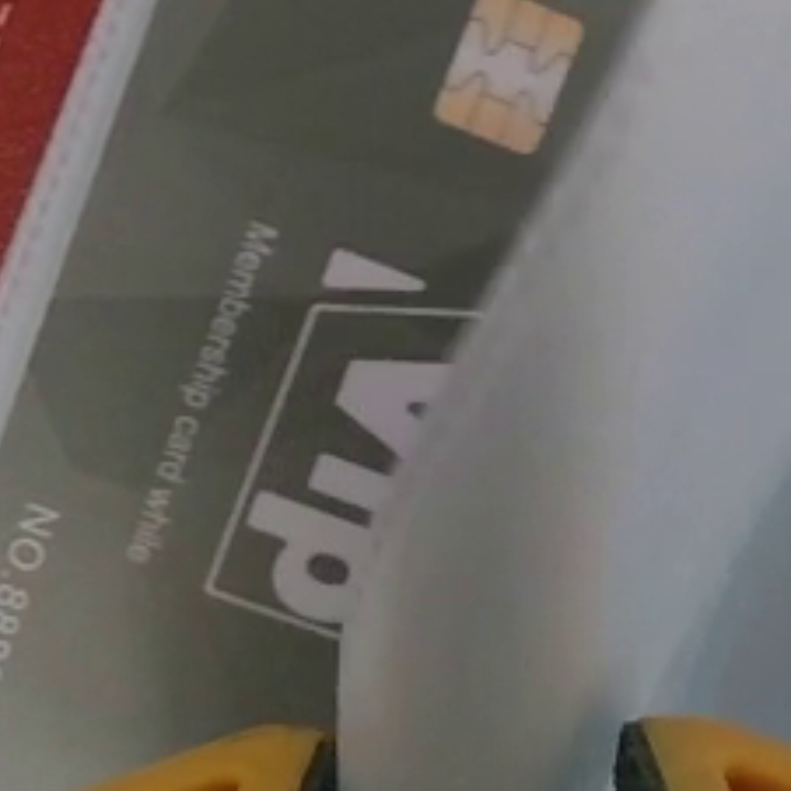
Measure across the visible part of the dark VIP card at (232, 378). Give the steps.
Physical size ≈ 3.1 cm
Edges: (49, 303), (409, 451)
Size in pixels = sqrt((409 - 49)^2 + (451 - 303)^2) = 389 px
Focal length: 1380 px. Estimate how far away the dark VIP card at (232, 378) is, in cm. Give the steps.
Distance from the camera = focal length * physical size / size in pixels = 1380 * 3.1 / 389 = 11.0 cm
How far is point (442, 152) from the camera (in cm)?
10.7
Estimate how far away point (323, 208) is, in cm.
10.8
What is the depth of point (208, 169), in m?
0.108
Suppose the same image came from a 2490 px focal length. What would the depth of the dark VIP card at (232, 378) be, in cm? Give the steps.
Distance from the camera = focal length * physical size / size in pixels = 2490 * 3.1 / 389 = 19.8 cm
